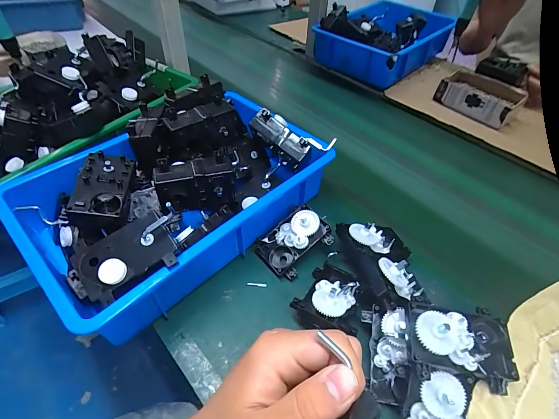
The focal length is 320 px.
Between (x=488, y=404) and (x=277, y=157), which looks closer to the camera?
(x=488, y=404)

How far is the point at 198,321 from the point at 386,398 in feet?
0.779

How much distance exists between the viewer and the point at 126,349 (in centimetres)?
107.0

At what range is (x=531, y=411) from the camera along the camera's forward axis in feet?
1.015

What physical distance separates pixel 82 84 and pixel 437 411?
71.2 centimetres

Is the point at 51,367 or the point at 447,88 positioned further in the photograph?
the point at 51,367

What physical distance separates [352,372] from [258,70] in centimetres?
96.0

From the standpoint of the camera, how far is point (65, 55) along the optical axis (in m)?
0.614

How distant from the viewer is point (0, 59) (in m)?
0.802

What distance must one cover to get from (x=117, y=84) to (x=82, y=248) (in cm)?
41.5

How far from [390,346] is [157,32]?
4.160 feet

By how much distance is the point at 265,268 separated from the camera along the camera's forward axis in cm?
45.1

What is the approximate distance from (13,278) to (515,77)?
1644mm

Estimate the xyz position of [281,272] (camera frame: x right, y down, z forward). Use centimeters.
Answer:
(0.2, 8.9, 44.6)

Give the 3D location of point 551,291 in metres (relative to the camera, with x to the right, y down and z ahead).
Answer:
(0.313, 0.094, 0.365)

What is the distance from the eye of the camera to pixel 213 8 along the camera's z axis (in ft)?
4.951

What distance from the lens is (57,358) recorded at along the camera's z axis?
1083mm

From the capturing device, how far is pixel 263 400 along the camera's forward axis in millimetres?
176

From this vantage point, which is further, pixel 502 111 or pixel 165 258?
pixel 502 111

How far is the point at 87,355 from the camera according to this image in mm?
1066

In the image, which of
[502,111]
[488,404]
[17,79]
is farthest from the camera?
[502,111]

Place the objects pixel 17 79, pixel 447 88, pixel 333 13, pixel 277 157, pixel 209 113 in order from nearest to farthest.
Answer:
pixel 209 113 < pixel 277 157 < pixel 17 79 < pixel 447 88 < pixel 333 13

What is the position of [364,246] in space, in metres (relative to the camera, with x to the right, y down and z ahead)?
(0.119, 0.051, 0.443)
